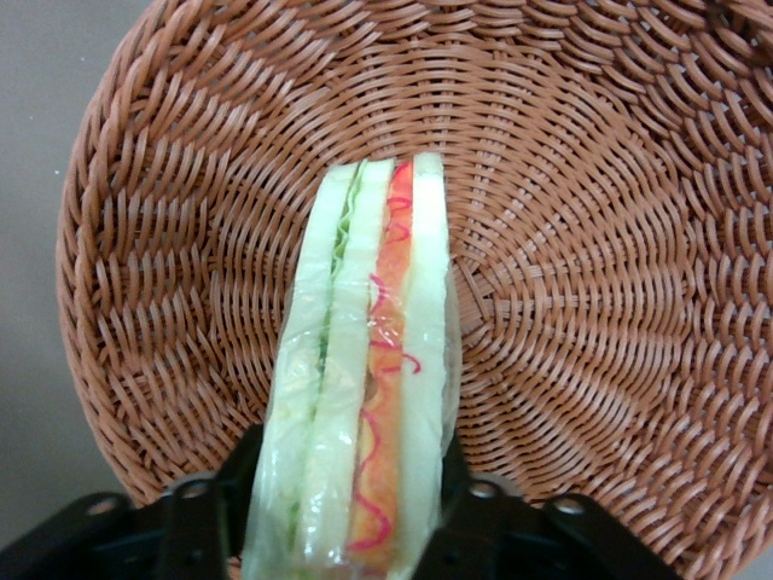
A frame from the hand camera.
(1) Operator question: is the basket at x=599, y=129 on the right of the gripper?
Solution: Yes.
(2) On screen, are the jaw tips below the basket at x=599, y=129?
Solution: Yes.
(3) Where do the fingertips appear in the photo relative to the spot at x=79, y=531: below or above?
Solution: Above.
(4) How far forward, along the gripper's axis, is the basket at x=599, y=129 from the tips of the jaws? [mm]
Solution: About 47 millimetres.
